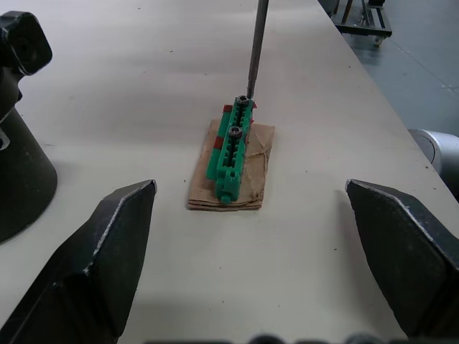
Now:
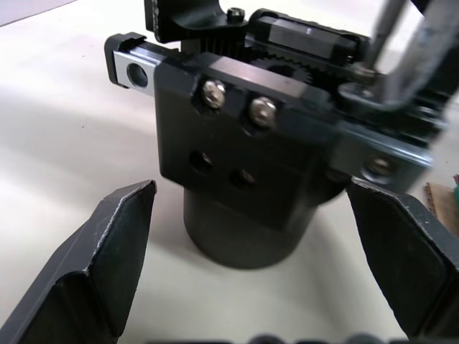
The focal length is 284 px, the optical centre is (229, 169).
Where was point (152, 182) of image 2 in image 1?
on the gripper
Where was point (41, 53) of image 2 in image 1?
out of view
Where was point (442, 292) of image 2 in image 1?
on the gripper
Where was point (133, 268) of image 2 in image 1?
on the gripper
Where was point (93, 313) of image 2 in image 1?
on the gripper
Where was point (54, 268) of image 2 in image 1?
on the gripper
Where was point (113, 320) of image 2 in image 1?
on the gripper
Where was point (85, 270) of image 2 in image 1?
on the gripper
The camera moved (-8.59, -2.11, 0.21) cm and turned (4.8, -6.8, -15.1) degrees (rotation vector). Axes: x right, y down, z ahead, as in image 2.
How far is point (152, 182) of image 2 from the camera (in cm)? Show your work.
Same point in image 1: it moves with the camera, so can't triangulate
Depth by eye ≈ 9.7 cm
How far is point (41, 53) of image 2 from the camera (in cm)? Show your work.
Same point in image 1: out of view, so can't triangulate
Depth by eye ≈ 19.5 cm
